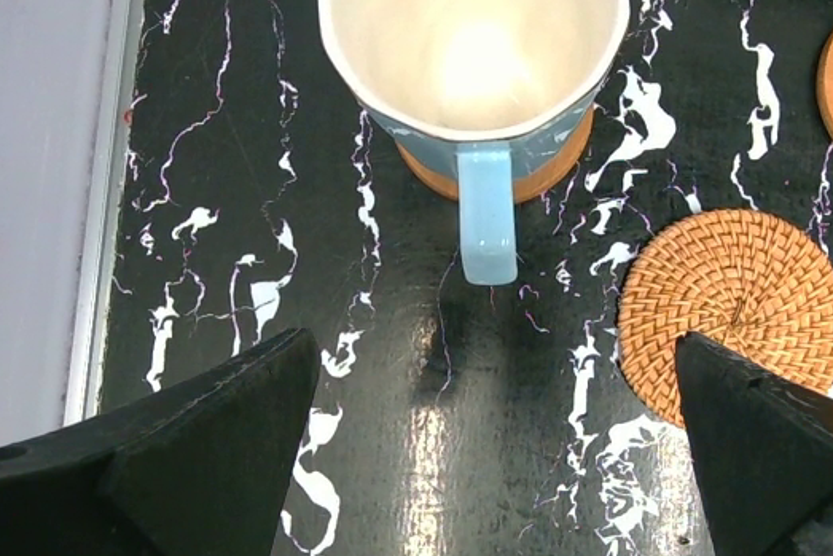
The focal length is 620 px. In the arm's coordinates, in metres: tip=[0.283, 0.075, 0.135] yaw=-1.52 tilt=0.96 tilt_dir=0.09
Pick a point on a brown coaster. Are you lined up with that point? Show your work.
Brown coaster: at (739, 278)
Going straight down, the gripper lands at: (507, 339)
Offset right in the image: about 0.099 m
Offset up in the image: about 0.027 m
Image right, in the arm's axes = (cos(yaw), sin(yaw)) = (cos(-1.52), sin(-1.52)) = (0.051, -0.999)
Image up, in the arm's axes = (-sin(yaw), cos(yaw)) = (0.999, 0.051)
Move = offset right * image right + offset up * image up = 0.099 * (0.051, -0.999) + 0.027 * (0.999, 0.051) = (0.032, -0.098) m
Goal = tip + move = (0.283, 0.075) + (0.032, -0.098) = (0.315, -0.023) m
Length of the move = sqrt(0.032^2 + (-0.098)^2) = 0.103 m
Lined up (within 0.02 m)? 0.103 >= 0.02, so no
